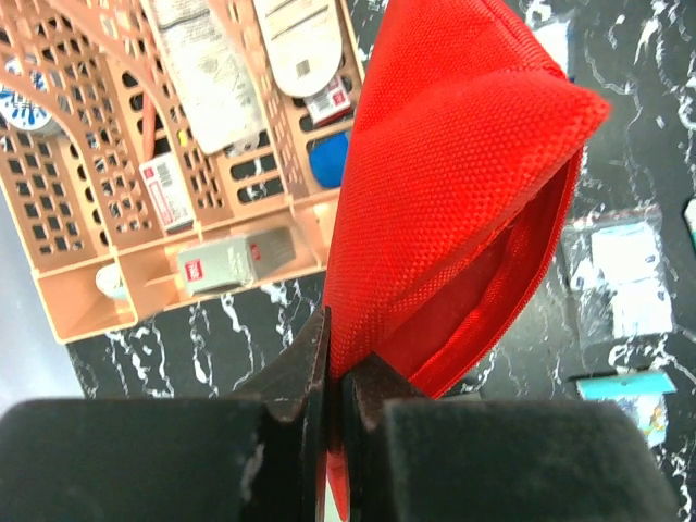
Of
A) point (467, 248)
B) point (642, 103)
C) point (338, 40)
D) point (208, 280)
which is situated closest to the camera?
point (467, 248)

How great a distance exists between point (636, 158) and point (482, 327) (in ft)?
1.150

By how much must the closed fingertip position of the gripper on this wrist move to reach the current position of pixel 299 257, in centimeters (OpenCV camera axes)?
(-3.6, -2.5, 25.3)

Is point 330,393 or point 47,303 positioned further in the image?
point 47,303

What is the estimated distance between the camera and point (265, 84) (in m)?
0.367

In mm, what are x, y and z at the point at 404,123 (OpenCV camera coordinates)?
(15, -33, 99)

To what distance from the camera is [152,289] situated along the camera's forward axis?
1.308 ft

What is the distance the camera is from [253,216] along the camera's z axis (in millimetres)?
352

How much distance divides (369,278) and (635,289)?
0.394 metres

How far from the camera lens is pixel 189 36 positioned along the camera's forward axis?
14.72 inches

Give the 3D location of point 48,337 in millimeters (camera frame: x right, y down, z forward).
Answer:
(-335, 85, 484)

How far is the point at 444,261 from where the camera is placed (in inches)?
3.37

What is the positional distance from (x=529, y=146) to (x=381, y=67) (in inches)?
2.25

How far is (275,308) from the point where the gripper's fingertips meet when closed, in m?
0.304

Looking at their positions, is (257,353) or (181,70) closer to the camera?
(181,70)

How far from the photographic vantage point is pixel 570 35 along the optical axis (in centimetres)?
37.1

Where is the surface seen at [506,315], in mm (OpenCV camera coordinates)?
(51, 16, 130)

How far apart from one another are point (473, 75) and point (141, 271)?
1.198ft

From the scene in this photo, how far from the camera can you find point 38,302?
483mm

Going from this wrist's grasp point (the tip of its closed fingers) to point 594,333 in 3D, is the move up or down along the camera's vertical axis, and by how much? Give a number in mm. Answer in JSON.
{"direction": "down", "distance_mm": 47}

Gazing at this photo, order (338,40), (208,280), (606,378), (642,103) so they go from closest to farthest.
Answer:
(208,280) < (338,40) < (642,103) < (606,378)

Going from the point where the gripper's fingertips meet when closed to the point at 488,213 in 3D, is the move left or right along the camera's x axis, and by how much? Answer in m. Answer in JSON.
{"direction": "right", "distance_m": 0.029}

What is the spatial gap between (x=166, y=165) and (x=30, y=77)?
125mm

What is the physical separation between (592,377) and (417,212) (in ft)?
1.378

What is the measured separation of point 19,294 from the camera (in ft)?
1.542

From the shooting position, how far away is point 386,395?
76mm

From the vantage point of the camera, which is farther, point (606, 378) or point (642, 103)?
point (606, 378)
